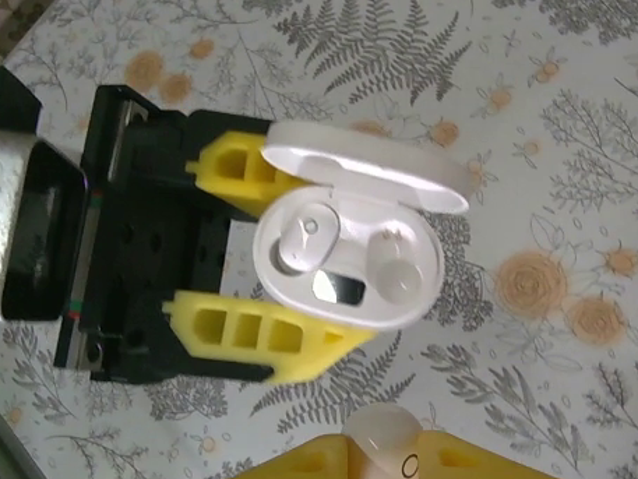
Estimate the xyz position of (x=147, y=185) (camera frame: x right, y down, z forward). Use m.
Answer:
(-0.056, -0.018, 0.187)

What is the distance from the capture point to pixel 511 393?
302 mm

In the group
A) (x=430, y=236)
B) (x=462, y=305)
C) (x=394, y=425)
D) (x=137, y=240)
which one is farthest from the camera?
(x=462, y=305)

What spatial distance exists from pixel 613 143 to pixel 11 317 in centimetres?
32.6

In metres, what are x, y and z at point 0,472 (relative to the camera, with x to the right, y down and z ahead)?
(-0.230, 0.170, 0.413)

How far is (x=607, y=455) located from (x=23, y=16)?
0.674 metres

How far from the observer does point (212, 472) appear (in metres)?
0.354

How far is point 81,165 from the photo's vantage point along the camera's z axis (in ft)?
0.613

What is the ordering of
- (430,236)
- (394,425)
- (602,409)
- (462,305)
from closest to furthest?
(394,425) → (430,236) → (602,409) → (462,305)

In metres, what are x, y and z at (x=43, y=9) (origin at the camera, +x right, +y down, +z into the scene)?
(-0.294, -0.248, 0.621)

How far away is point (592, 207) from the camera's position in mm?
315

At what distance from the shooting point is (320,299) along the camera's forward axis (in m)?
0.166

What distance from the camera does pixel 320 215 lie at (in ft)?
0.548

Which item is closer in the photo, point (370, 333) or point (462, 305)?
point (370, 333)

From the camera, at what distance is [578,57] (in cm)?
34.4

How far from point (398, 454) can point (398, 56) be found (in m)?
0.352

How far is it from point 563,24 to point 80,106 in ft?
1.296

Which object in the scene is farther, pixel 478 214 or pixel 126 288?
pixel 478 214

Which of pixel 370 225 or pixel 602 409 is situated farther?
pixel 602 409

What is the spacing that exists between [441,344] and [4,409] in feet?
1.093

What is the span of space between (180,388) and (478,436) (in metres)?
0.201

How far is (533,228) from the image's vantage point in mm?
324

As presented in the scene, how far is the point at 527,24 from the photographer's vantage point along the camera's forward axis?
1.196ft
